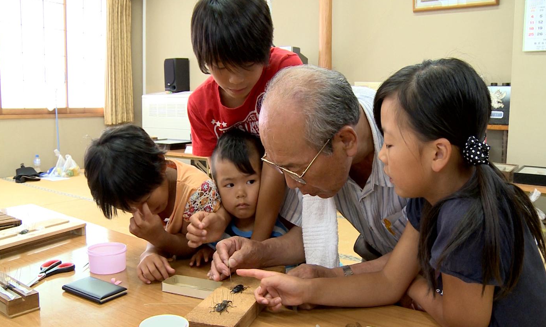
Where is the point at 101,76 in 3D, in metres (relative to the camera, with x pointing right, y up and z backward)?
(-2.61, 1.32, -6.37)

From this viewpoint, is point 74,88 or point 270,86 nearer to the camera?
point 270,86

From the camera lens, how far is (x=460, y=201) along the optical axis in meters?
0.80

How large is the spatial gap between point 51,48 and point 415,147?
6115mm

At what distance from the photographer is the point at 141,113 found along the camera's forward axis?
273 inches

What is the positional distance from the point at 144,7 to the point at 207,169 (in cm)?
374

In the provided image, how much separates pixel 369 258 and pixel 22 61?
18.2ft

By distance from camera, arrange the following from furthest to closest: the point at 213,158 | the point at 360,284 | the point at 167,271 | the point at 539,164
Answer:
1. the point at 539,164
2. the point at 213,158
3. the point at 167,271
4. the point at 360,284

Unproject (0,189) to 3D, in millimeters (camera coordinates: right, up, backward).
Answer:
(-3016, -284, -4638)

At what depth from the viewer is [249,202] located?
1.41 m

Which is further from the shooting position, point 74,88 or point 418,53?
point 74,88

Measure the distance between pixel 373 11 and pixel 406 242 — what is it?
393 centimetres

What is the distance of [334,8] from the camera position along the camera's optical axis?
4.67m

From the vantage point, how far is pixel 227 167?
1.41 m

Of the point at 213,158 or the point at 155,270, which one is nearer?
the point at 155,270

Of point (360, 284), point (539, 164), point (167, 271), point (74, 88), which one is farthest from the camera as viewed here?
point (74, 88)

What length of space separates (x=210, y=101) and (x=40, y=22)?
5.16 metres

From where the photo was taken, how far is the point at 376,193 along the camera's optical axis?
1.25 metres

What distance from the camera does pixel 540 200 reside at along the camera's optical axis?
3.59 metres

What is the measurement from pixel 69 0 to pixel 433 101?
6.34 m

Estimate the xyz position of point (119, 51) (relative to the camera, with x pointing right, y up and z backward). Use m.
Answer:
(-2.33, 1.70, -6.37)

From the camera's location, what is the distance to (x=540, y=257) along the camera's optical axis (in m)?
0.86

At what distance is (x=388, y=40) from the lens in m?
4.37
